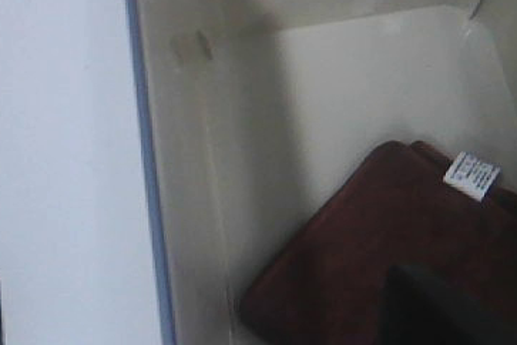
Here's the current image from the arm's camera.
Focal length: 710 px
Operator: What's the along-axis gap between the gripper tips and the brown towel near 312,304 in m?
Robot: 0.269 m
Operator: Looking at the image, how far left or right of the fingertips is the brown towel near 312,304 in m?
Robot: 0.084 m right
